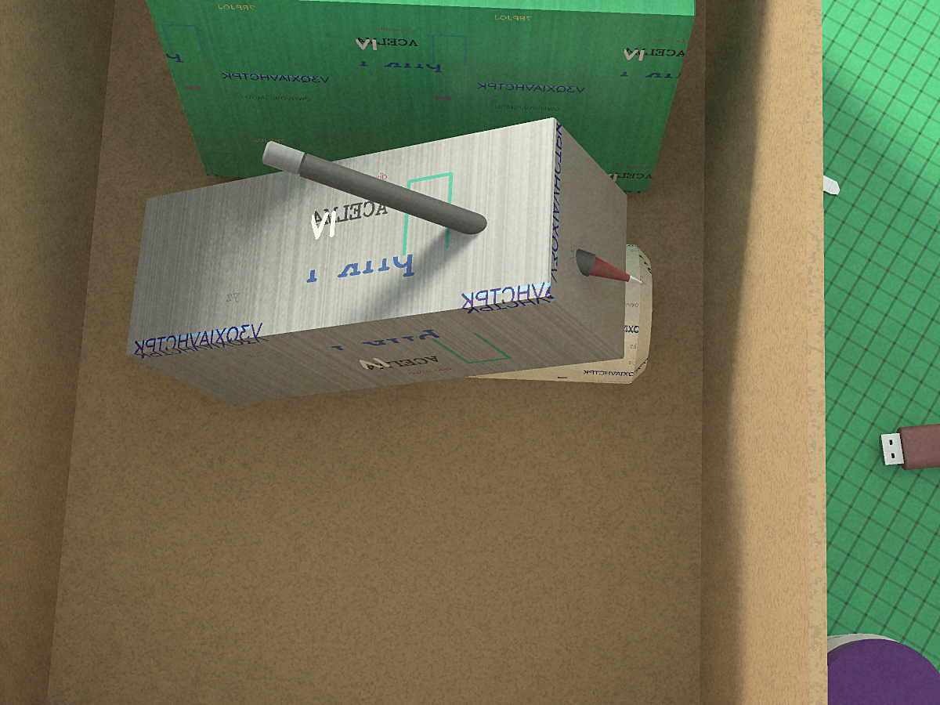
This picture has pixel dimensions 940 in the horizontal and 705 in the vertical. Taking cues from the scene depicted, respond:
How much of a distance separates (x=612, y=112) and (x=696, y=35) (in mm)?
120

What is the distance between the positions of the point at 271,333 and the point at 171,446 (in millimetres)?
138

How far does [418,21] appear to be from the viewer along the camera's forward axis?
571 millimetres

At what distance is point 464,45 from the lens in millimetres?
586

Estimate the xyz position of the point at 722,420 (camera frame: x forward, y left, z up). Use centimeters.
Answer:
(62.9, -10.7, -2.9)

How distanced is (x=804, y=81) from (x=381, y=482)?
0.283 meters

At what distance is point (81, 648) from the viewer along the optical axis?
0.665 m

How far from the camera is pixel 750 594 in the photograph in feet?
1.810

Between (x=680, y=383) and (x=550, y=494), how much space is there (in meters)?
0.080

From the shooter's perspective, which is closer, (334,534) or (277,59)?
(277,59)

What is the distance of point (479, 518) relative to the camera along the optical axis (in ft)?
2.221

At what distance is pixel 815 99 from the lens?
0.489 m

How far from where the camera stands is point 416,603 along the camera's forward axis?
0.669 m

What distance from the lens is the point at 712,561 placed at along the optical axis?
0.641 meters

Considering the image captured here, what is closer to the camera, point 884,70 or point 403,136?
point 403,136

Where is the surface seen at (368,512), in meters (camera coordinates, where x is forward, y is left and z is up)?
(0.677, 0.046, -0.073)
